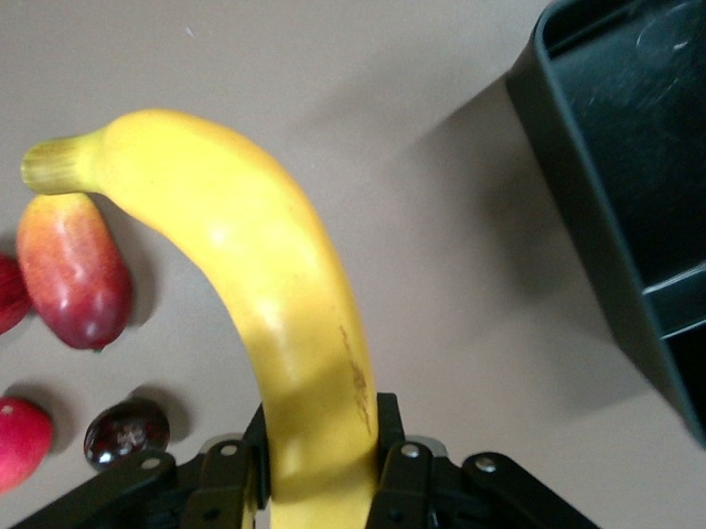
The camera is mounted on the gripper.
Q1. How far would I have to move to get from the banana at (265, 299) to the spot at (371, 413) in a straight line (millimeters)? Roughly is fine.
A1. 47 mm

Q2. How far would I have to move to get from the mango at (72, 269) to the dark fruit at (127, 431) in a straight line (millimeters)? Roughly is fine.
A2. 131 mm

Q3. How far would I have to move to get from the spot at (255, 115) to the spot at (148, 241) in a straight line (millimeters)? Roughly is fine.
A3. 131 mm

